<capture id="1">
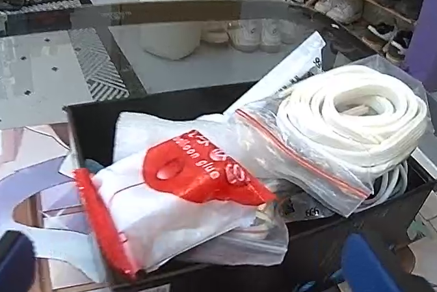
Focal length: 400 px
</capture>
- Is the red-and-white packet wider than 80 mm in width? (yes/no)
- No.
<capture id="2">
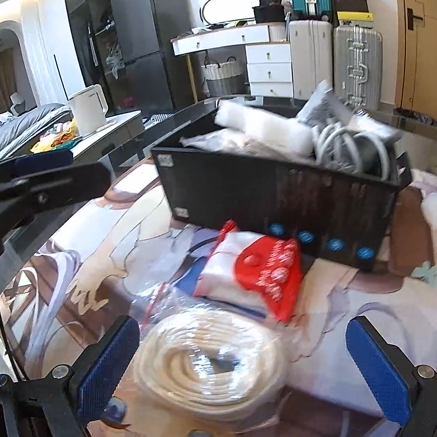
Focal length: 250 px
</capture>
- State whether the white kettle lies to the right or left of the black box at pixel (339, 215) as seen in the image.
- Left.
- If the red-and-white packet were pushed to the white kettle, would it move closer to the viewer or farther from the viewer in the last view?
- Farther.
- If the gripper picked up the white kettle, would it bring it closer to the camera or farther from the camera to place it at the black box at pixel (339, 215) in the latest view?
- Closer.
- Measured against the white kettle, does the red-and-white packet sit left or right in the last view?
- Right.
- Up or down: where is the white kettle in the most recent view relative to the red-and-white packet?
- Up.
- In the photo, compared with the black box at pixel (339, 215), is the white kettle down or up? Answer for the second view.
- Up.
